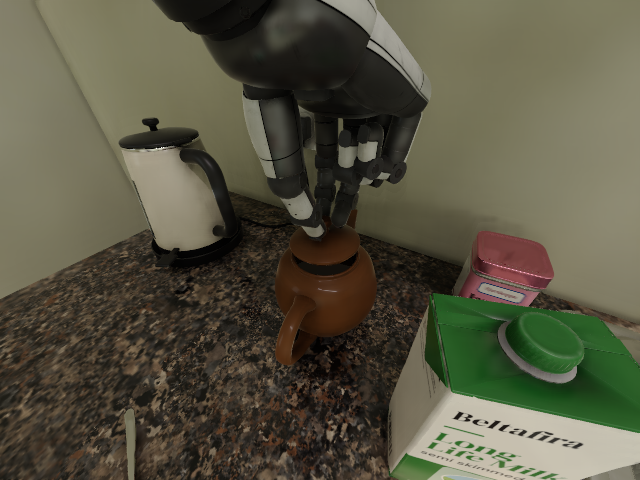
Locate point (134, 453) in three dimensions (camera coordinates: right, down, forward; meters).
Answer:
(-0.182, 0.209, 0.234)

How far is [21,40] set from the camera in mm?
771

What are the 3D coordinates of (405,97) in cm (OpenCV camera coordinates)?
(5.0, -8.3, 13.9)

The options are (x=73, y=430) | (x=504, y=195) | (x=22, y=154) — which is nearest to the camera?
(x=73, y=430)

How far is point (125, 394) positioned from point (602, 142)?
0.627 meters

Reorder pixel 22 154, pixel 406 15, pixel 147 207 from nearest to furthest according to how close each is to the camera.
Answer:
pixel 406 15, pixel 147 207, pixel 22 154

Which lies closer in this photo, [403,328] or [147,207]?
[403,328]

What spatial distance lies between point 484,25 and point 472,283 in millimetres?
306

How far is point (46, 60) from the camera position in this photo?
825mm

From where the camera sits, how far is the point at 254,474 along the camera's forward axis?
8.87 inches

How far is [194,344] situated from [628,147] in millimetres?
576

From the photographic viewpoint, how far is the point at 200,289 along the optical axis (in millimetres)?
411

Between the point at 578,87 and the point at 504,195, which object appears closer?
the point at 578,87

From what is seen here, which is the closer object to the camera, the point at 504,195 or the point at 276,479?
the point at 276,479

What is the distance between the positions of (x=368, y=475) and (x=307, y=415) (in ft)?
0.249

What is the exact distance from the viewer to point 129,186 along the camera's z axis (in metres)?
1.144

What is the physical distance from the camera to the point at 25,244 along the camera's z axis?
0.917m

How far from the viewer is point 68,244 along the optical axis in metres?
1.023

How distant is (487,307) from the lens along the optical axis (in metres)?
0.142

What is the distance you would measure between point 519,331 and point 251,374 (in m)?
0.286

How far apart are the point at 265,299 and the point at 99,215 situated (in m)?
1.162

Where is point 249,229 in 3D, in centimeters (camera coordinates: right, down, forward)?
(-16.4, -2.4, 55.6)

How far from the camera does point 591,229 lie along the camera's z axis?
31.6 cm
